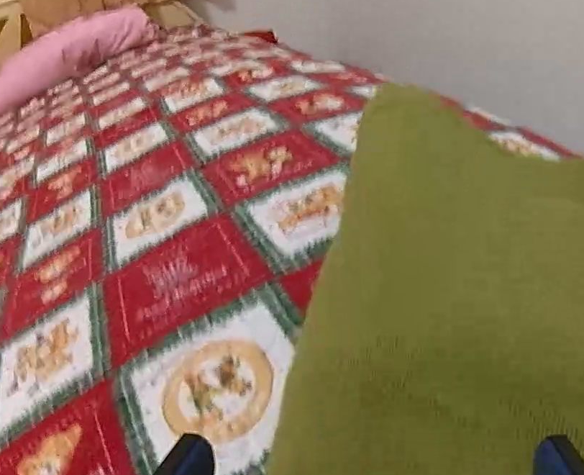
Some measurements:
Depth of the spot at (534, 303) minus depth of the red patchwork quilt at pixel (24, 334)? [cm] -13.3 centimetres
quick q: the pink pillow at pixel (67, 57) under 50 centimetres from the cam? No
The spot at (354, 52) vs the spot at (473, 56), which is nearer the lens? The spot at (473, 56)
